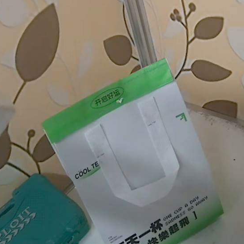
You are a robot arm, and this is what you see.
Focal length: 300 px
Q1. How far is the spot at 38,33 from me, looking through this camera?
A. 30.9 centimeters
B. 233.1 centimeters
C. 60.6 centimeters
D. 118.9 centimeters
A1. C. 60.6 centimeters

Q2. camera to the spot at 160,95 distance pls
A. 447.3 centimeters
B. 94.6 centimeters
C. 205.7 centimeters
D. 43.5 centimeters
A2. D. 43.5 centimeters

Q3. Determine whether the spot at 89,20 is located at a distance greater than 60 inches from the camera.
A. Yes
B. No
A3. B. No

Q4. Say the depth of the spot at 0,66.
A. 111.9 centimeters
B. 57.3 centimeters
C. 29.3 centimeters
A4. B. 57.3 centimeters

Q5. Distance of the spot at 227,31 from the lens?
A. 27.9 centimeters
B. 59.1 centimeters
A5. B. 59.1 centimeters

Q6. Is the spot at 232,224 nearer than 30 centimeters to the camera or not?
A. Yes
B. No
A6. B. No

